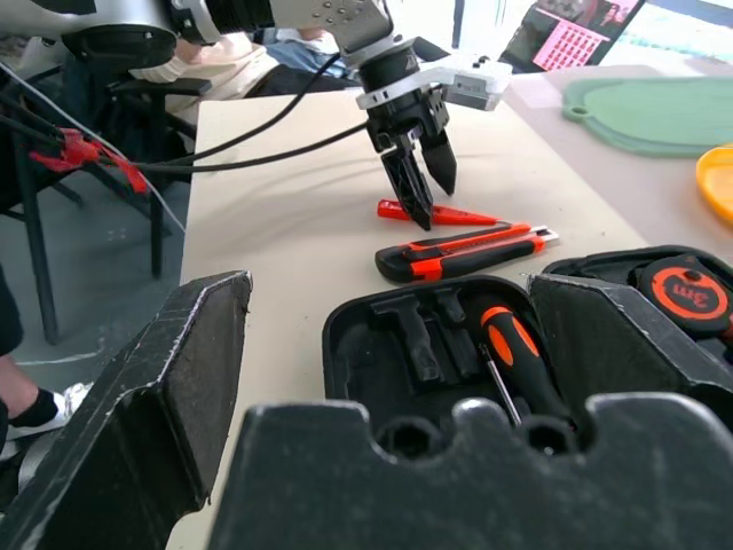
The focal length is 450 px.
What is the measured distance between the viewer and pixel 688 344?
64 mm

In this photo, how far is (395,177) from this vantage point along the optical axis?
0.380 meters

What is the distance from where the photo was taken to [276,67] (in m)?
1.156

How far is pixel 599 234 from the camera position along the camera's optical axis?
0.391m

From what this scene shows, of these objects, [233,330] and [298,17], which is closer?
[233,330]

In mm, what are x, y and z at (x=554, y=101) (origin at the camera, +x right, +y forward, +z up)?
(249, 595, 221)

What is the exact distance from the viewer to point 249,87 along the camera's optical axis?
1.065 m

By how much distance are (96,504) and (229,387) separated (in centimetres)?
3.4

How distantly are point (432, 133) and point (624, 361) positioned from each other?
1.068 ft

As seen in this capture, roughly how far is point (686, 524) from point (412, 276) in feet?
0.991

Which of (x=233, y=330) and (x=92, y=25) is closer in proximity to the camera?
(x=233, y=330)

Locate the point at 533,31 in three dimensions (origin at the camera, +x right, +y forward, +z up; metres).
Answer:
(0.401, 1.082, 0.567)

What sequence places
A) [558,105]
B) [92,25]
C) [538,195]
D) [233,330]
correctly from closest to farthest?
[233,330], [92,25], [538,195], [558,105]

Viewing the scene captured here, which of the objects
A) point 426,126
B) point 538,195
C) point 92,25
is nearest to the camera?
point 92,25

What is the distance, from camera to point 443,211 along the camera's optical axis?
40.1 centimetres

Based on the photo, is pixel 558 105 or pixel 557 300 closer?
pixel 557 300

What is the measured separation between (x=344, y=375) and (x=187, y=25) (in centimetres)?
24.8

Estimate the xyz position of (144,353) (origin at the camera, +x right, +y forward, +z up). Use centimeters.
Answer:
(-3.0, 6.2, -1.1)

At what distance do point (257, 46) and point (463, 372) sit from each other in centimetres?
111.5

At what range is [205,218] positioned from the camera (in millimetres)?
412

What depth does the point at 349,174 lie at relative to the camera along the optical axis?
462 mm

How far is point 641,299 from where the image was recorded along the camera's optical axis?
7.3cm

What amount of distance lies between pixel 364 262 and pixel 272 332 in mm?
96
